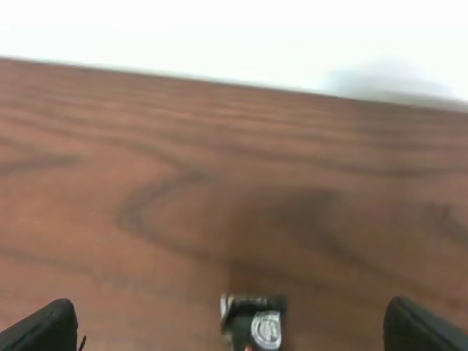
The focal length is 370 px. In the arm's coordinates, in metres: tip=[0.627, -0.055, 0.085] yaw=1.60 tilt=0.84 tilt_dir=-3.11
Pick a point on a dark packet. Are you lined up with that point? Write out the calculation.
Dark packet: at (253, 314)
Spot straight below the gripper: (226, 338)
Gap right in the image ≈ 0.012 m
Gap up in the image ≈ 0.010 m
Image right, in the arm's axes = (cos(yaw), sin(yaw)) = (cos(1.60), sin(1.60)) = (-0.029, 1.000)
Image up, in the arm's axes = (-sin(yaw), cos(yaw)) = (-1.000, -0.029)
Move = gap right × image right + gap up × image up = 0.012 × (-0.029, 1.000) + 0.010 × (-1.000, -0.029) = (-0.010, 0.012) m
New position = tip + move = (0.627, -0.055) + (-0.010, 0.012) = (0.617, -0.043) m
Distance to move = √((-0.010)² + 0.012²) = 0.016 m
Lined up (within 0.02 m)? 0.016 < 0.02, so yes
